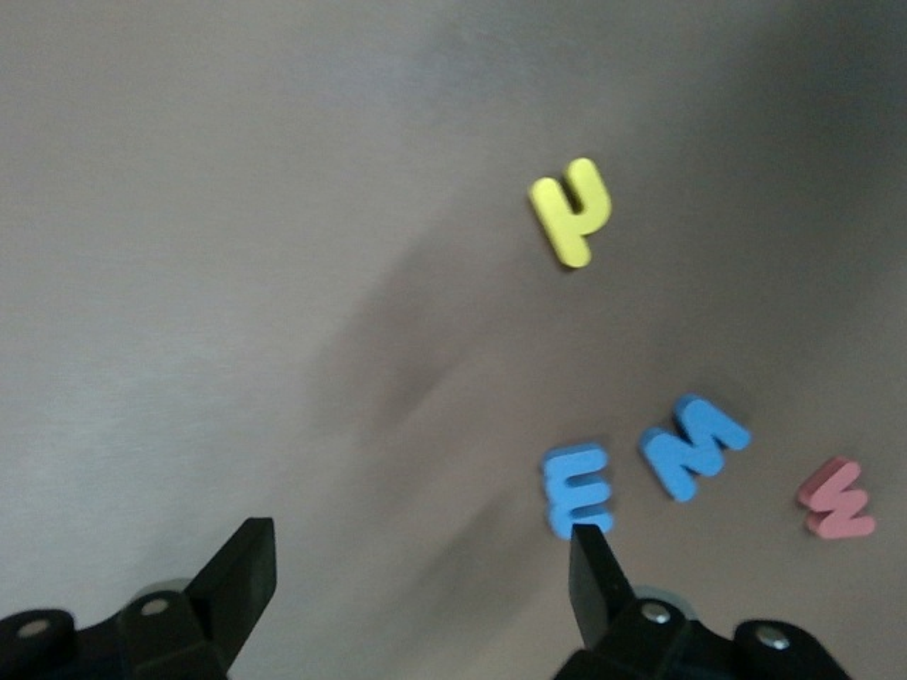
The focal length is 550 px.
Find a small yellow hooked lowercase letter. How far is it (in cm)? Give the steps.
Position in the image: (569, 227)
Edges: (544, 229), (609, 198)
Size in the image = √((609 − 544)² + (229 − 198)²) = 72 px
True size ≈ 2.5 cm
Depth = focal length × true size / size in the image = 550 × 2.5 / 72 = 19.1 cm
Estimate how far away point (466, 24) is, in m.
0.182
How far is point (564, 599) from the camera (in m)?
0.230
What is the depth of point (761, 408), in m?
0.221
